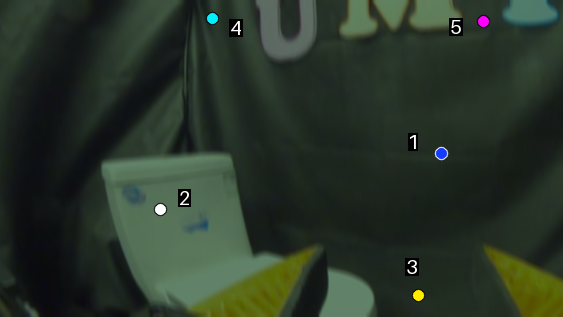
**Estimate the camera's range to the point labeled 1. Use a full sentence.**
The point labeled 1 has a depth from the camera of 749 mm.

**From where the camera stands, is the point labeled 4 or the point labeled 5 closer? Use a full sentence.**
Between the point labeled 5 and the point labeled 4, the nearer to the camera turns out to be the point labeled 5.

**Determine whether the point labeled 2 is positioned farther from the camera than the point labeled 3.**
No

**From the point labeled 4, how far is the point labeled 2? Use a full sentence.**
The point labeled 4 and the point labeled 2 sit about 924 mm from each other.

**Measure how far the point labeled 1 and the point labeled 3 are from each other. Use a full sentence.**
distance from the point labeled 1 to the point labeled 3 is roughly 527 mm

